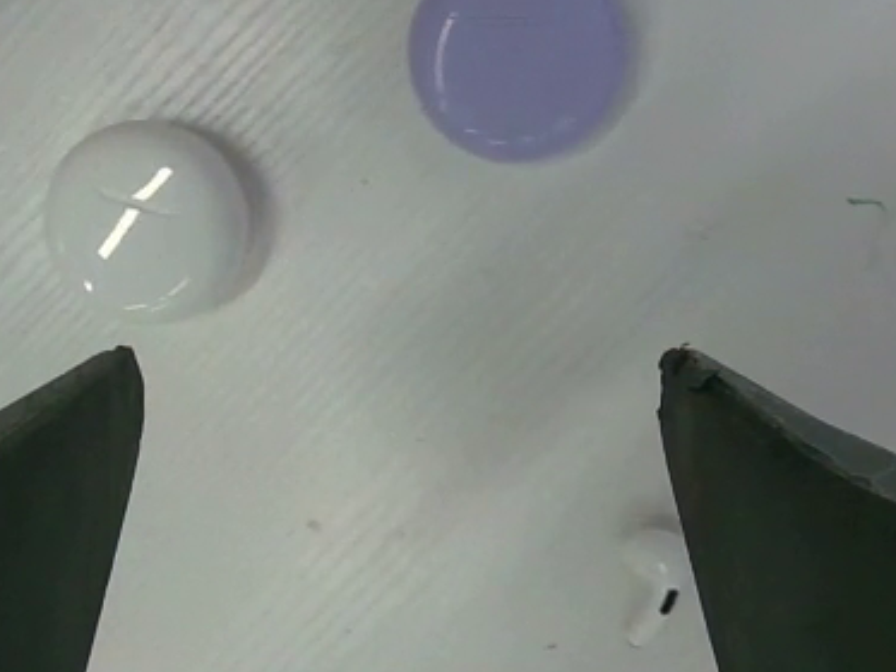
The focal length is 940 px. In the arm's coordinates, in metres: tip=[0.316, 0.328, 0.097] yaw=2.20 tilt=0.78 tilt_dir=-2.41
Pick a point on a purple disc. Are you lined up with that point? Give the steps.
Purple disc: pixel (520, 32)
Going straight down, the gripper lands at: (434, 290)
Gap right in the image ≈ 0.020 m
Gap up in the image ≈ 0.060 m
Image right, in the arm's axes = (cos(yaw), sin(yaw)) = (cos(2.20), sin(2.20)) = (-0.589, 0.808)
Image up, in the arm's axes = (-sin(yaw), cos(yaw)) = (-0.808, -0.589)
Move = gap right · image right + gap up · image up = 0.020 · (-0.589, 0.808) + 0.060 · (-0.808, -0.589) = (-0.060, -0.019) m
Goal = tip + move = (0.316, 0.328) + (-0.060, -0.019) = (0.256, 0.309) m
Length of the move = √((-0.060)² + (-0.019)²) = 0.063 m
Lined up (within 0.02 m)? 0.063 ≥ 0.02, so no
